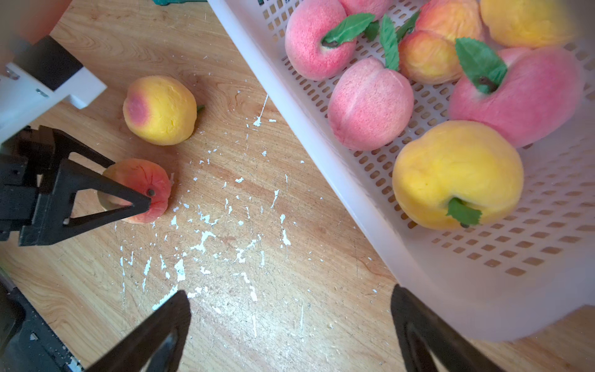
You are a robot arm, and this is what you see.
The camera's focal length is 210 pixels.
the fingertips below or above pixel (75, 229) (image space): Below
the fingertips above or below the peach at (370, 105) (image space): Below
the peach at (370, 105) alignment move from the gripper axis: Right 6 cm / up 6 cm
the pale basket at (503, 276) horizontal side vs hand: Right
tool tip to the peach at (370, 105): 15 cm
